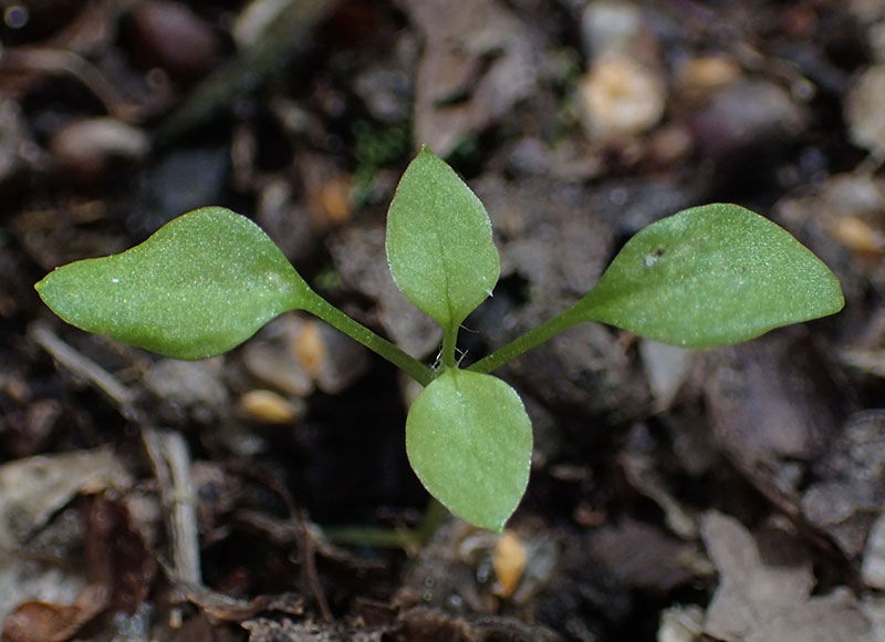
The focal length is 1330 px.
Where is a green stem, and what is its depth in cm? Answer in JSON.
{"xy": [368, 339], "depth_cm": 4.5}
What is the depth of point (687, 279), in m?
0.043
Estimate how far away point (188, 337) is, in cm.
4.3
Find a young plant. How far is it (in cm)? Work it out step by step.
Pixel: (451, 280)
Endpoints: (42, 297), (839, 308)
Size in the image = sqrt((839 - 42)^2 + (308 - 297)^2) = 797 px
Actual size ≈ 2.6 cm
Depth = focal length * actual size / size in the image = 1330 * 2.6 / 797 = 4.3 cm
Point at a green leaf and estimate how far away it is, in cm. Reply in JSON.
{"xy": [181, 287], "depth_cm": 4.3}
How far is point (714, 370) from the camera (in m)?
0.054
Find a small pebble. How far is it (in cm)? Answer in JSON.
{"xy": [621, 97], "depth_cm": 6.3}
